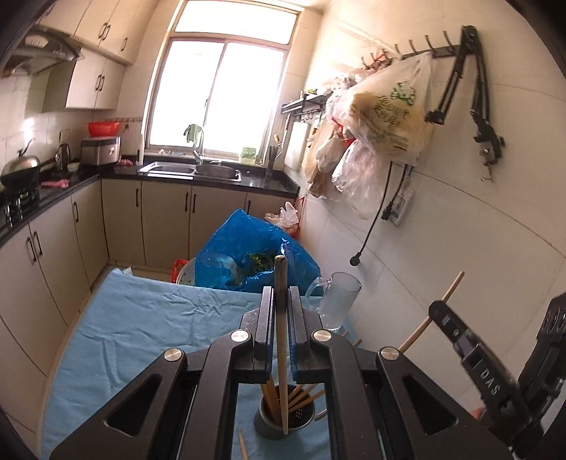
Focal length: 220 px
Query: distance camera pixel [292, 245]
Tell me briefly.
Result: 83.7 centimetres or so.
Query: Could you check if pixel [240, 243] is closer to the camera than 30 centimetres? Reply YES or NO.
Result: NO
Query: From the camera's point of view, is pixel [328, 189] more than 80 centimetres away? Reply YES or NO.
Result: YES
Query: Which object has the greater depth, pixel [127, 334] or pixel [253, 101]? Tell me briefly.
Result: Pixel [253, 101] is more distant.
